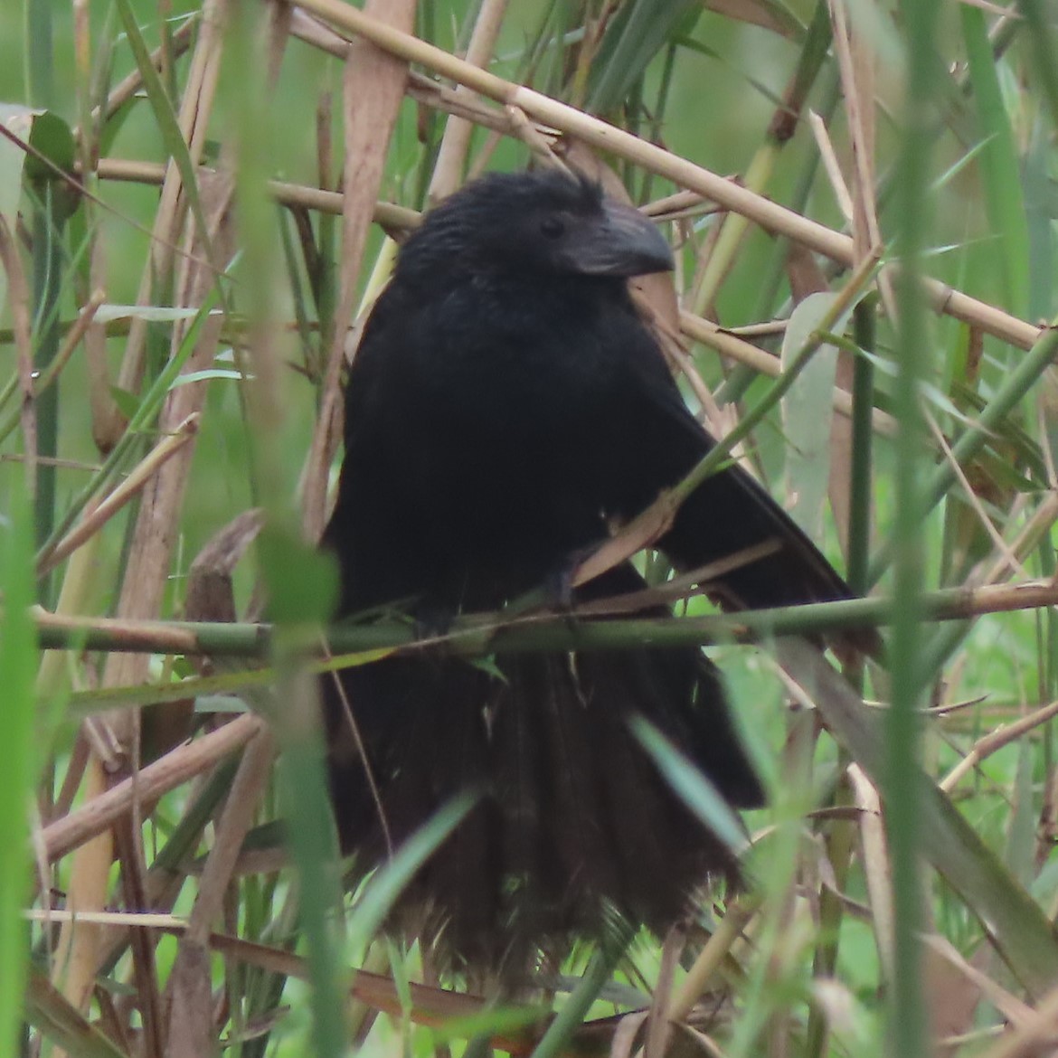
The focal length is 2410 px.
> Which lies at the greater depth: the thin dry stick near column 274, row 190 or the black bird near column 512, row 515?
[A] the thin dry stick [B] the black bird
B
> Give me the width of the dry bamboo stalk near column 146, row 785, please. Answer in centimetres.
1.0 cm
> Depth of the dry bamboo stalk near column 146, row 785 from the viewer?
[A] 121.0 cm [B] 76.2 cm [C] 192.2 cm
B
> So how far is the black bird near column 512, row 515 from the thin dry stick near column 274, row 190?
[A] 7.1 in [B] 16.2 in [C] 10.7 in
A
